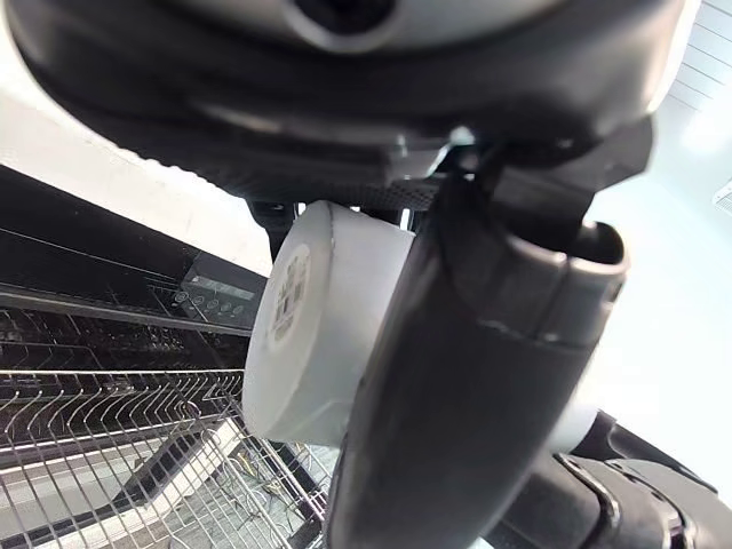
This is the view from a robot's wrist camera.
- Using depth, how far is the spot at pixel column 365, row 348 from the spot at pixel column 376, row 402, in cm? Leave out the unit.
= 1.8
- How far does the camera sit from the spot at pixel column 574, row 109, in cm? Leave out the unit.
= 4.5
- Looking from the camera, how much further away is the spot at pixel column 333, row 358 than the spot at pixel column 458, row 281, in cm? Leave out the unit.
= 2.5
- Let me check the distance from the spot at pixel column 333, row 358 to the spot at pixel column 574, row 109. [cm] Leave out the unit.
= 6.2
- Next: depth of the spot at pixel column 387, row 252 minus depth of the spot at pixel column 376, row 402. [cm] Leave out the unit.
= 2.6
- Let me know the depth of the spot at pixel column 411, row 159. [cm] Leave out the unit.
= 5.4
